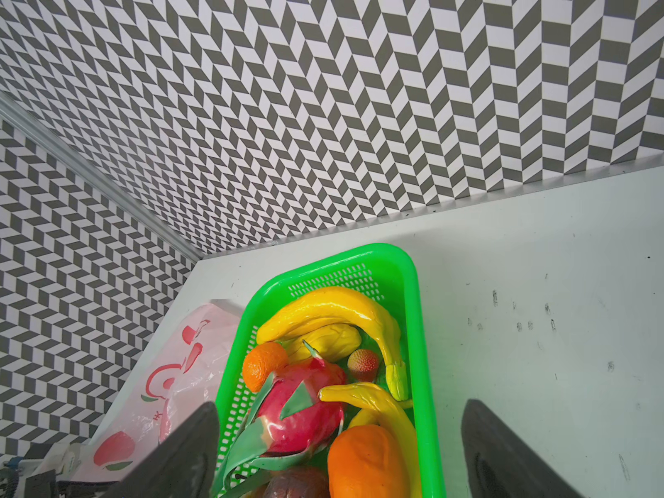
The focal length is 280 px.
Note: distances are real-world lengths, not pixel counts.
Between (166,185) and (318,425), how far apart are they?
64.4 centimetres

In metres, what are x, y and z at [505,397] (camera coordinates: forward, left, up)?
(0.273, -0.174, -0.139)

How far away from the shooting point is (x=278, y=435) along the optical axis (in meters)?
0.266

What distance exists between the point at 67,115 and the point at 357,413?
2.569ft

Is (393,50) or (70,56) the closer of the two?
(393,50)

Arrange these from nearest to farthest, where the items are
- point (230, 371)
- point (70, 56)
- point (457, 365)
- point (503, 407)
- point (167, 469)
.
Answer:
point (167, 469)
point (503, 407)
point (457, 365)
point (230, 371)
point (70, 56)

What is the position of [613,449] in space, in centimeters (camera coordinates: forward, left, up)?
(21.4, -22.7, -15.1)

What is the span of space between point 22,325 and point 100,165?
37.0 cm

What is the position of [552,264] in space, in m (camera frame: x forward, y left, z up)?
(0.326, -0.259, -0.017)

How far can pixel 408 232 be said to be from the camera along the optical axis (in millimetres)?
479

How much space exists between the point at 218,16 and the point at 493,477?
490 mm

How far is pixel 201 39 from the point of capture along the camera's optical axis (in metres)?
0.400

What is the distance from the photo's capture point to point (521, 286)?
0.330m

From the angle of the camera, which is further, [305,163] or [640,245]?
[305,163]

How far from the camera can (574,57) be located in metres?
0.304

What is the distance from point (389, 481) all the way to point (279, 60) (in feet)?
1.516

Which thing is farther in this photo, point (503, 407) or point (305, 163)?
point (305, 163)

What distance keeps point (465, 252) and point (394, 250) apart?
0.136 meters

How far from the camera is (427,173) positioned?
45.5cm

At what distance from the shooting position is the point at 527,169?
0.405 meters

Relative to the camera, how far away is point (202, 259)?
870 mm

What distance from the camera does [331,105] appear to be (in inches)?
16.37

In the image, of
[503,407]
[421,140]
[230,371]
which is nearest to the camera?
[503,407]
